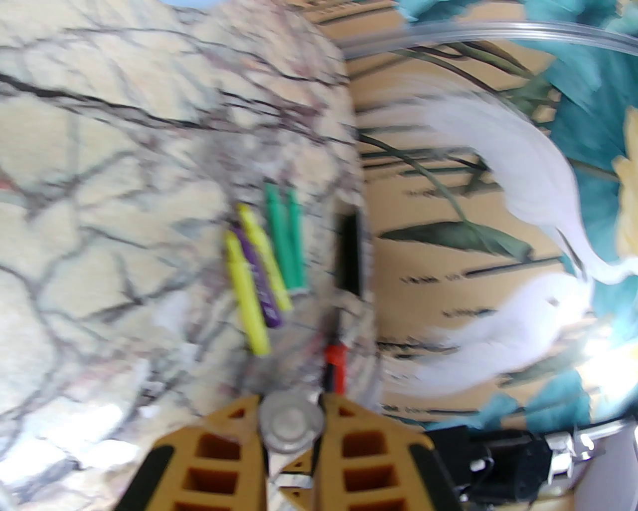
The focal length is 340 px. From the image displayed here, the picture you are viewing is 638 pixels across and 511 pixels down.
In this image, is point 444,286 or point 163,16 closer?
point 163,16

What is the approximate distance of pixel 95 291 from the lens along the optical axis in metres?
0.17

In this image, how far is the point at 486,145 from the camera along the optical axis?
57.5cm

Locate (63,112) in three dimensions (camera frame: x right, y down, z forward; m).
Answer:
(-0.131, -0.077, 0.145)

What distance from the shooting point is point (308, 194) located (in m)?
0.43

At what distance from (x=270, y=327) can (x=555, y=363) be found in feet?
2.44

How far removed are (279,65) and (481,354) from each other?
72.7 cm

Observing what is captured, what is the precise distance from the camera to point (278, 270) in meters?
0.34

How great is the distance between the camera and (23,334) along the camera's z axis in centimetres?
12.3

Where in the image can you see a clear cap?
(291, 430)

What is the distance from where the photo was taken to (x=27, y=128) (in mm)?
125

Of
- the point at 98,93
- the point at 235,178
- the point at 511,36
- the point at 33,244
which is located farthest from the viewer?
the point at 511,36

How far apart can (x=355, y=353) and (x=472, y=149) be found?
1.552 feet

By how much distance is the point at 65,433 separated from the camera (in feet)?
0.43

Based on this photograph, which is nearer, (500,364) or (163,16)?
(163,16)

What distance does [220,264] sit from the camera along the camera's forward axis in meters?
0.27

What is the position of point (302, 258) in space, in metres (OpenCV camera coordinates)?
(0.015, 0.014, 0.371)

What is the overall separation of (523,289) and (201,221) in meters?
0.68
